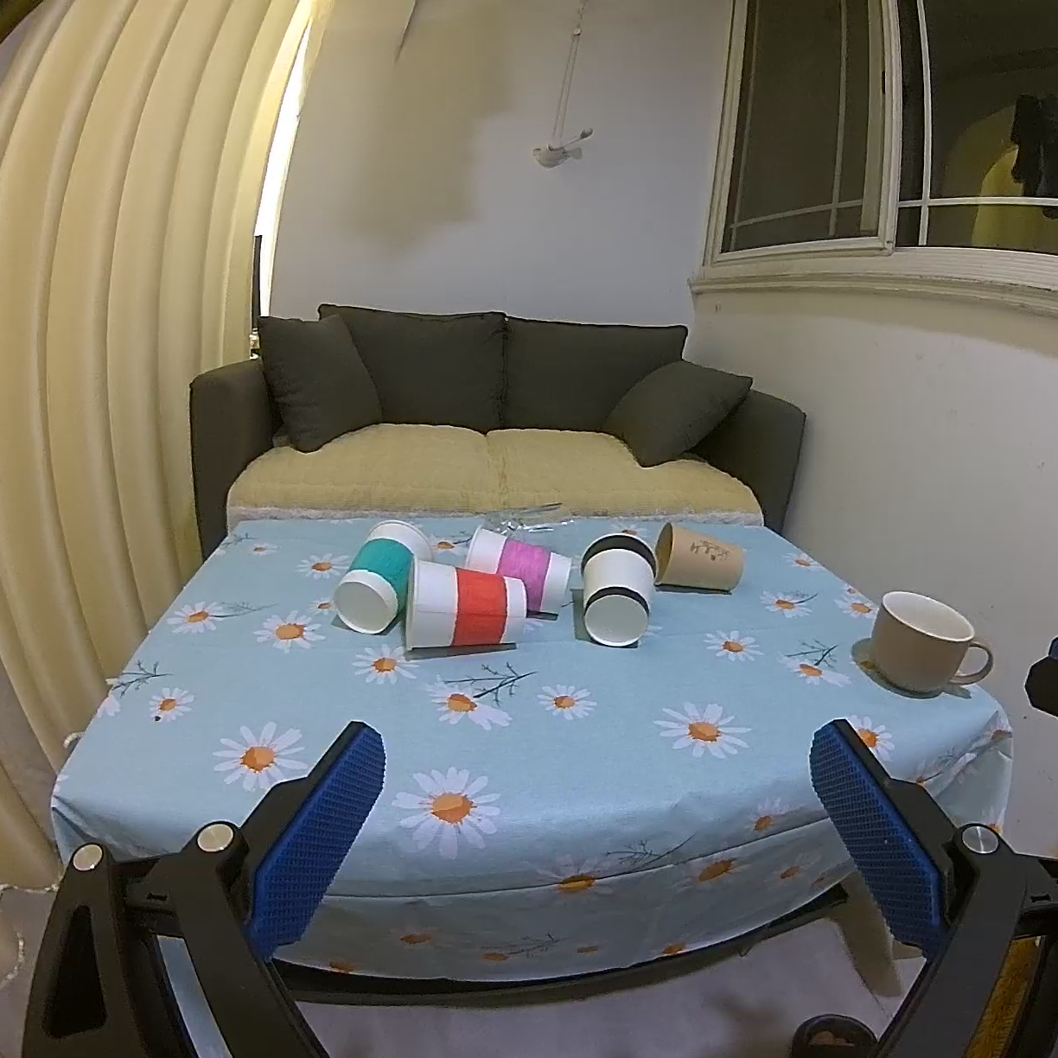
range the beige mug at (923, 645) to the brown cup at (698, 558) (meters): 0.247
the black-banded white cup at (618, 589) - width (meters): 0.063
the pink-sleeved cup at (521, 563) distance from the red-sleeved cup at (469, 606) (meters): 0.082
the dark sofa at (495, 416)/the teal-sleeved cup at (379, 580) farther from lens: dark sofa
